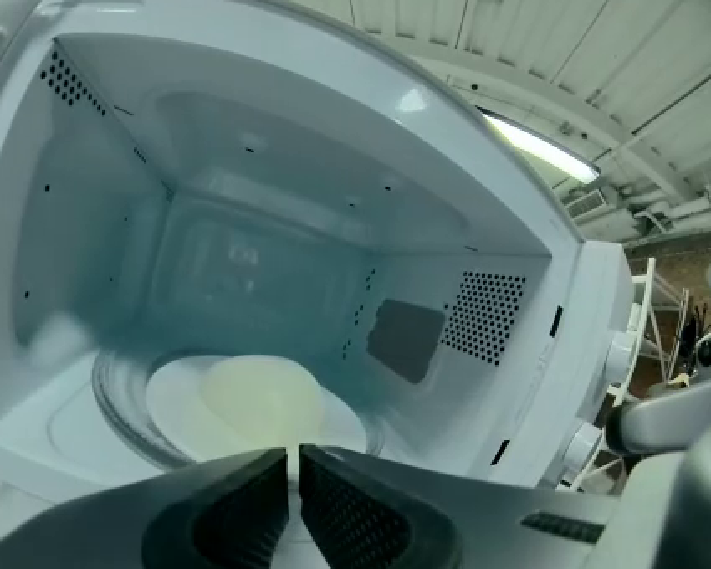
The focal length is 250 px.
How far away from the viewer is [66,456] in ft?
0.16

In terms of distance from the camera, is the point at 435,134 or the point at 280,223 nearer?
the point at 435,134

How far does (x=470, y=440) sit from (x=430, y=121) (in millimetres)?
193

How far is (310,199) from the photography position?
25.4cm

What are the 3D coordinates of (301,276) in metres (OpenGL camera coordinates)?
(-0.071, 0.011, -0.338)

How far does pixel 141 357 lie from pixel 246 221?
0.20m

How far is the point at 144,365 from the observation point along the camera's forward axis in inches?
5.90

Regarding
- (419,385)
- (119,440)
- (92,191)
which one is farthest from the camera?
(419,385)

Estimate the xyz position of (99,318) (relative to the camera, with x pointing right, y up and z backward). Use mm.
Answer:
(-222, -22, -150)

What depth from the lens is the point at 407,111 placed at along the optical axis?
0.10m

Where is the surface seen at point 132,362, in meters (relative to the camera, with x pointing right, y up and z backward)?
(-0.174, -0.058, -0.144)

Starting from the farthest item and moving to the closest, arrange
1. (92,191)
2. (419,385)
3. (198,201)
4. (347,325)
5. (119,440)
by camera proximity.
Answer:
(347,325) → (198,201) → (419,385) → (92,191) → (119,440)

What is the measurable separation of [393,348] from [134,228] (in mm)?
310

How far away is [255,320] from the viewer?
31.4cm

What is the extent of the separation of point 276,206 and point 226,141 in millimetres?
128

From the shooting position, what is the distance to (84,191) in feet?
0.35

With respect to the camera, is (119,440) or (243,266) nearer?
(119,440)

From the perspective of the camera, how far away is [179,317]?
0.857ft

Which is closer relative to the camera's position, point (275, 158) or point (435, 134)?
point (435, 134)

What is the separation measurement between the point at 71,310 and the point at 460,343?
0.31 metres

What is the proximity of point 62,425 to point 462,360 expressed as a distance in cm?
26.5

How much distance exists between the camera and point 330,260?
352 mm

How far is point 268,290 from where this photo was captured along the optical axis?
12.60 inches
